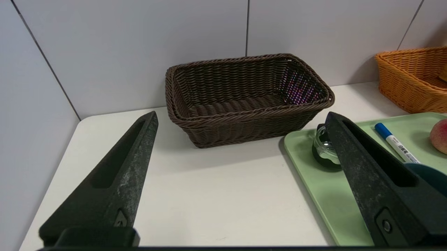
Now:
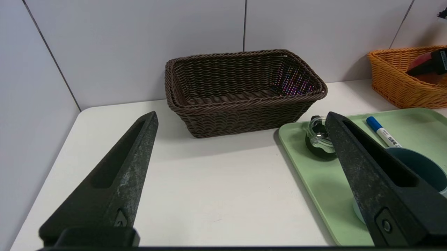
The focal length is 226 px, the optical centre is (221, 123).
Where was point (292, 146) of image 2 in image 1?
[298, 156]
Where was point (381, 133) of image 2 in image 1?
[391, 141]
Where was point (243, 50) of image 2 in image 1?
[246, 54]
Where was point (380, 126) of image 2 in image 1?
[390, 133]
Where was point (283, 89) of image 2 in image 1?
[288, 94]
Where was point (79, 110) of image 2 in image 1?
[79, 119]
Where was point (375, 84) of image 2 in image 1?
[383, 87]
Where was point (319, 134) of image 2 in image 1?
[326, 143]
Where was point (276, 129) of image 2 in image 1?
[281, 138]
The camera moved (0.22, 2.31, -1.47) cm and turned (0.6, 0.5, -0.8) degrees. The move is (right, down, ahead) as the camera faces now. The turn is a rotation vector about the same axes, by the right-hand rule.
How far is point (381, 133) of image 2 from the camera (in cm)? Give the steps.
Match in image 1: (391, 141)
Lens distortion: small
With the camera's turn undone = (391, 141) rotated by (-0.6, -0.5, 0.8) degrees = (388, 146)
Disparity in y = 146 - 133 = 13 px
Pixels from centre = 146 - 123 = 23 px
Depth = (focal length * move down - pixels from centre * move ahead) / disparity = (226 * 2.31 - 23 * (-1.47)) / 13 = (522.06 - (-33.81)) / 13 = 555.87 / 13 = 42.8 cm
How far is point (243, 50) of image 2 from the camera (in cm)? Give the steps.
Match in image 1: (246, 54)
Lens distortion: small
With the camera's turn undone = (246, 54) rotated by (-0.6, -0.5, 0.8) degrees = (245, 57)
Disparity in y = 57 - 50 = 7 px, too small to triangulate
Depth ≈ 52.5 cm
